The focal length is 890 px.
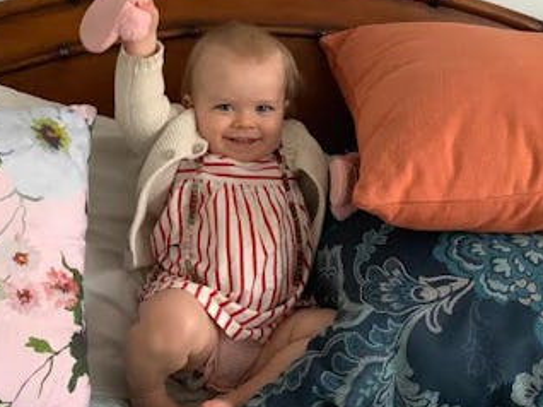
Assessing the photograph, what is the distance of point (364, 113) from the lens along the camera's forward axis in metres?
1.22

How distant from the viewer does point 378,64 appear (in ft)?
4.31

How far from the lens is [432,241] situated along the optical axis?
1115mm

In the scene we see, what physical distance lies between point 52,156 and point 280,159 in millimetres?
372

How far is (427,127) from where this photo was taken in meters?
1.12

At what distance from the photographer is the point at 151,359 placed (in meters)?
1.15

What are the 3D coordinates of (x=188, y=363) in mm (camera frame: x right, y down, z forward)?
(-110, 210, 1202)

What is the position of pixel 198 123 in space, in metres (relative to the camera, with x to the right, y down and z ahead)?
(-0.11, -0.12, 1.32)

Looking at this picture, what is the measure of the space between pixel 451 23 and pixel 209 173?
476mm

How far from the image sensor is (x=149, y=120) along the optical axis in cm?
131

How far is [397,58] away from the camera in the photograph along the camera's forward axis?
1293 mm

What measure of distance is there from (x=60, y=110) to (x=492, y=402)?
0.65 m

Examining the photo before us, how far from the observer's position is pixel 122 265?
1315 mm

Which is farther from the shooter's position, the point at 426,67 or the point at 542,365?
the point at 426,67

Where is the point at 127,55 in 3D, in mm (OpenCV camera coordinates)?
(-212, -217, 1292)

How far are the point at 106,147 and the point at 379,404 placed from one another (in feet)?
2.06

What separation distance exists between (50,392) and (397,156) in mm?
488

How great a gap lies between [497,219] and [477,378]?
200mm

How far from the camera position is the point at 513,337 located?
102 centimetres

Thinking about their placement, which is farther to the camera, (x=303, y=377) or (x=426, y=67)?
(x=426, y=67)

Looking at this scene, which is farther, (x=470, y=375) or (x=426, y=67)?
(x=426, y=67)
